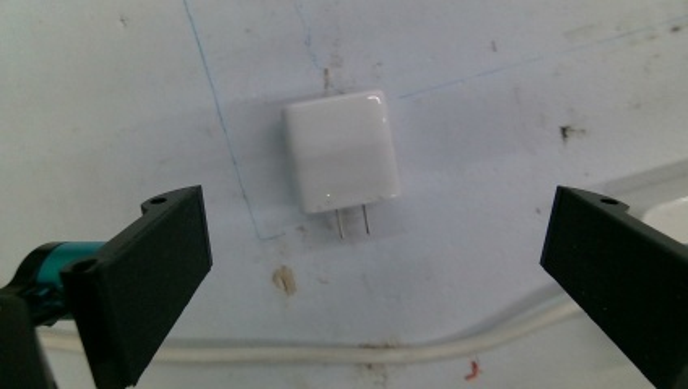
Operator: Report the depth value at the white mat at pixel (x=485, y=73). [m] No need to be exact.
Robot: 0.18m.
Operator: Would you say the white charger at pixel (x=341, y=151) or the spot at (x=109, y=187) is farther from the camera?
Robot: The spot at (x=109, y=187).
Operator: Distance of the spot at (x=33, y=80) from the lens (m)? No need to be exact.
Robot: 0.17m.
Operator: what is distance of the spot at (x=529, y=179) to the camera
[m] No need to be exact.
Robot: 0.18m.
Operator: Give me the depth of the spot at (x=568, y=315). [m] No need to be exact.
Robot: 0.19m.
Operator: From where this photo was taken, how far away is the spot at (x=177, y=102) (m)? No need to be exact.
Robot: 0.18m.
Operator: Is distance camera to the spot at (x=68, y=99) smaller than 0.3m? Return a boolean.
Robot: True
